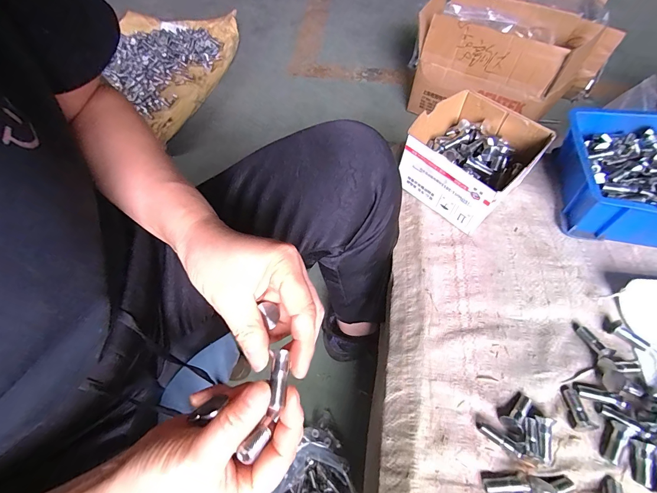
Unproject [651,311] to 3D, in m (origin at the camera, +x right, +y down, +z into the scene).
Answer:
(0.361, 0.073, 0.378)

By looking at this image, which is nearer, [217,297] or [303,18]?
[217,297]

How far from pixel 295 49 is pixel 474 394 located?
4.573 feet

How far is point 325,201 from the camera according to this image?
1.074 feet

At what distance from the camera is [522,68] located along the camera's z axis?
0.86 m

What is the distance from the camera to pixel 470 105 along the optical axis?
482 millimetres

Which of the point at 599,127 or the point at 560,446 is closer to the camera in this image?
the point at 560,446

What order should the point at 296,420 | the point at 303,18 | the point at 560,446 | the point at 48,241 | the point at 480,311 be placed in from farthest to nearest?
the point at 303,18, the point at 480,311, the point at 560,446, the point at 296,420, the point at 48,241

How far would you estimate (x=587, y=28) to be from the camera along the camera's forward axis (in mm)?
942

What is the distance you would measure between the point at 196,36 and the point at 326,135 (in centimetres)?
133.8

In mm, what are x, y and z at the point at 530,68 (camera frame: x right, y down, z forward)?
(511, -451, 857)

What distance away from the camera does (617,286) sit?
39.4 cm

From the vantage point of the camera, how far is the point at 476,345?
0.36 meters

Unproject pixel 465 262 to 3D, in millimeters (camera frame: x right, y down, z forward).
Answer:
(169, 19, 417)

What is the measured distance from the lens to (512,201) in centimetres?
48.5

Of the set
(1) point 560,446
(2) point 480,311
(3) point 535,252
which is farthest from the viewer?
(3) point 535,252

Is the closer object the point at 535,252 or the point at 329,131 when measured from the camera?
the point at 329,131

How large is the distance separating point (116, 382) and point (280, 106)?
1.00 m

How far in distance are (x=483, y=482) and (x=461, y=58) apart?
975 mm

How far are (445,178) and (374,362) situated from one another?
376 mm

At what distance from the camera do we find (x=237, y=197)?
35.1 cm

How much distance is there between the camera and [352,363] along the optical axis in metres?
0.64

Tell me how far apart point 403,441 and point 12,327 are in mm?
305
